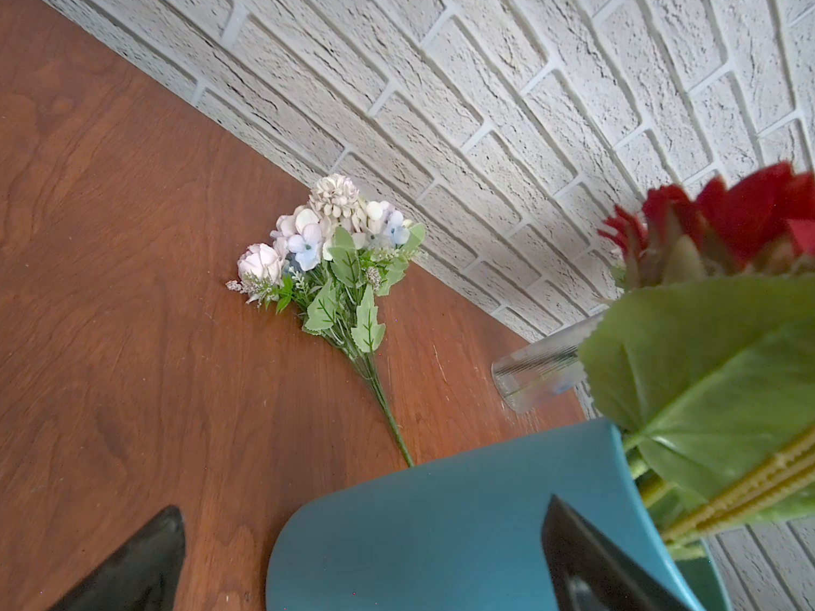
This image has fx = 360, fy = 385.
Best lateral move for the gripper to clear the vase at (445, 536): left.
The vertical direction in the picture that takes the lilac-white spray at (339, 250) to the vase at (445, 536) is down.
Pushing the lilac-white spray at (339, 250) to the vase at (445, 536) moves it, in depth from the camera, closer
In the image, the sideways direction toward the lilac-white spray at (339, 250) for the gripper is left.
